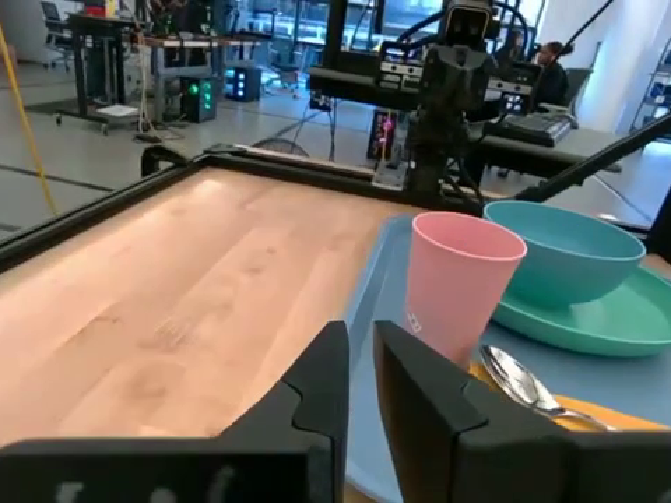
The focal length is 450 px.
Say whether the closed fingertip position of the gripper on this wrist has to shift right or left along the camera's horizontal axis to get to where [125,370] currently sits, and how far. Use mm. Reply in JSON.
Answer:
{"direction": "left", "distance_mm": 157}

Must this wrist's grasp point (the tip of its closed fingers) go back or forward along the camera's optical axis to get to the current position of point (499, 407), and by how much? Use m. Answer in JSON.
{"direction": "back", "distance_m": 0.045}

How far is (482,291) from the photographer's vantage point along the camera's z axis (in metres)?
0.319

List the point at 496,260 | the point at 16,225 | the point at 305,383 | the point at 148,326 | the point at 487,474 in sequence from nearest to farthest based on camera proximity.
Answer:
the point at 487,474 → the point at 305,383 → the point at 496,260 → the point at 148,326 → the point at 16,225

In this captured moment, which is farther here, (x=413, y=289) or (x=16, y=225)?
(x=16, y=225)

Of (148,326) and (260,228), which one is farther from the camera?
(260,228)

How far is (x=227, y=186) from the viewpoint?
71.1 cm

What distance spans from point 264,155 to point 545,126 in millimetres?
687

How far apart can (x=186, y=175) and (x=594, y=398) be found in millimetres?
621

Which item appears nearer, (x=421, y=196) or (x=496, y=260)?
(x=496, y=260)

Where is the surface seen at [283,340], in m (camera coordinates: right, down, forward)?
(-0.045, 0.075, 0.380)

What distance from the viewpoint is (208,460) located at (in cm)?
3.5

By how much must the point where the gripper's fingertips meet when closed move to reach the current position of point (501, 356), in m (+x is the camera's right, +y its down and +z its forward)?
(0.119, 0.059, 0.235)

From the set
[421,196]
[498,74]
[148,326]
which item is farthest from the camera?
[421,196]

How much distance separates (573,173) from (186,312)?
0.579 m

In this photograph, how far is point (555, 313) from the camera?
453 millimetres

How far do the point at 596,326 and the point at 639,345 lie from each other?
0.059 meters

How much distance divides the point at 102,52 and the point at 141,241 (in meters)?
4.626

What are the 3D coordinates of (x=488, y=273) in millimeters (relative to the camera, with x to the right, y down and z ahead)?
(103, 15, 311)

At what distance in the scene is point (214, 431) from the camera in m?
0.284

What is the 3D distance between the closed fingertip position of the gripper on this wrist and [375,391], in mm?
246

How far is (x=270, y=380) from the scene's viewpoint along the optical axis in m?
0.334

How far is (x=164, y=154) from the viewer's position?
2.379 ft

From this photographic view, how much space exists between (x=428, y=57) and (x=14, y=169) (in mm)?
3400

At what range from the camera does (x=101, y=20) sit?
370.0cm

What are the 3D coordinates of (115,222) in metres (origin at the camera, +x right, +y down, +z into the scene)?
(-0.265, -0.034, 0.531)

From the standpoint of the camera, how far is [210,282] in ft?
1.455
